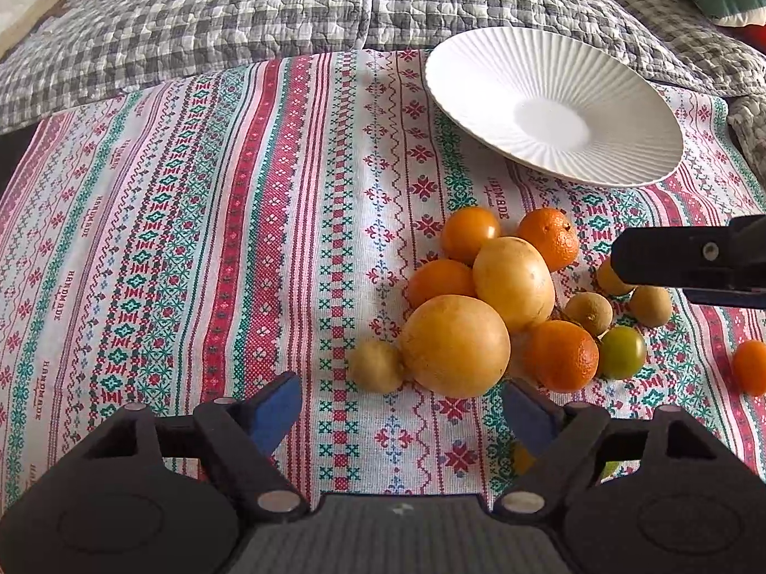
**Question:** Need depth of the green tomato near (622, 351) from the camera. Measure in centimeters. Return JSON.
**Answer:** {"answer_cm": 18.9}

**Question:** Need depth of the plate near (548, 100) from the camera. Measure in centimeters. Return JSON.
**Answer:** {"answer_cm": 31.6}

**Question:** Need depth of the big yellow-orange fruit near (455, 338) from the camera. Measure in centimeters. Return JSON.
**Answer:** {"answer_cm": 17.3}

